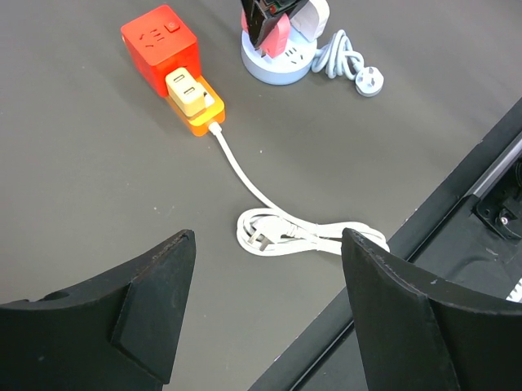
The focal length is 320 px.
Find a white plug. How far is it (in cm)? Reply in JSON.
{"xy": [369, 79], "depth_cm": 42.4}
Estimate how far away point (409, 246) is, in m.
0.412
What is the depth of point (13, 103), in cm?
39.0
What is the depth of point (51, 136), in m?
0.387
